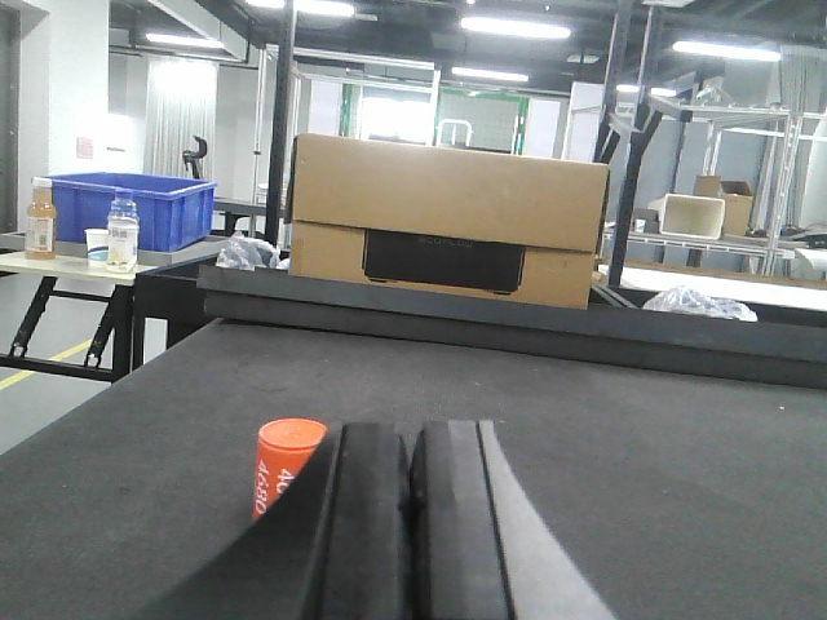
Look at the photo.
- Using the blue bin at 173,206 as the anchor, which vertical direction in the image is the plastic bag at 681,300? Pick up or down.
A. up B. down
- B
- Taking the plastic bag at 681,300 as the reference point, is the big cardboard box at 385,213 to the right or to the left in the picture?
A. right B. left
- B
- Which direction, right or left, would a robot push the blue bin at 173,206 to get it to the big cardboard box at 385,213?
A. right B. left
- A
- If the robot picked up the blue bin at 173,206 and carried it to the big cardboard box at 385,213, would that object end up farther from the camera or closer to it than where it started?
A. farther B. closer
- B
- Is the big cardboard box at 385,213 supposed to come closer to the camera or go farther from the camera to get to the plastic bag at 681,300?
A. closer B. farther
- B
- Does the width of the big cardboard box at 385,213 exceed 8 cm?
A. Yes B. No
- A
